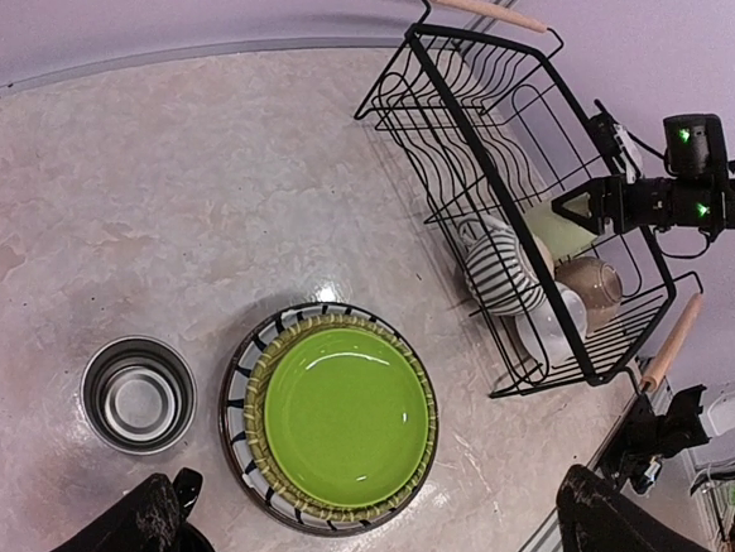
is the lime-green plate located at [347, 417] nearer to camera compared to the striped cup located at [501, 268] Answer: Yes.
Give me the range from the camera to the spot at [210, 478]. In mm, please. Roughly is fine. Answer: 324
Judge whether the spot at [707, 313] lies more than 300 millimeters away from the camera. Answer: Yes.
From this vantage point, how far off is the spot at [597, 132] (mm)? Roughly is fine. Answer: 472
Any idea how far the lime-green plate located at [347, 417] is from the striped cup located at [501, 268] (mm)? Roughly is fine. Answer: 215
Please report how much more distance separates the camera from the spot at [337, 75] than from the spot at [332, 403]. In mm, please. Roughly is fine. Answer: 215
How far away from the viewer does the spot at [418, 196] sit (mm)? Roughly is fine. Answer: 559
